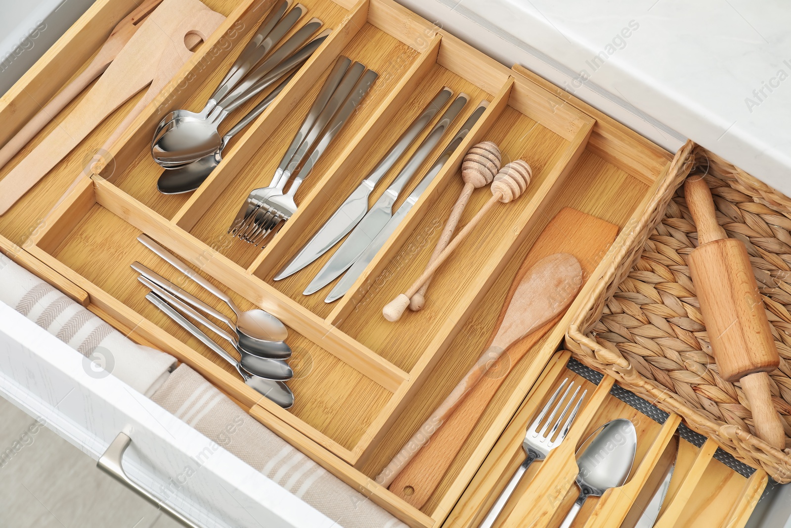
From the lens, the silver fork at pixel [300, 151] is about 815 millimeters away.
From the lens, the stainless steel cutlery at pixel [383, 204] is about 800 millimeters away.
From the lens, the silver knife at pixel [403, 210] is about 796 millimeters away.
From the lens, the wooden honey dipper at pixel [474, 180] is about 804 millimeters away.
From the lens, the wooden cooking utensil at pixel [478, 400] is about 759 millimeters away.
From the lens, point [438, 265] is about 777 millimeters away.
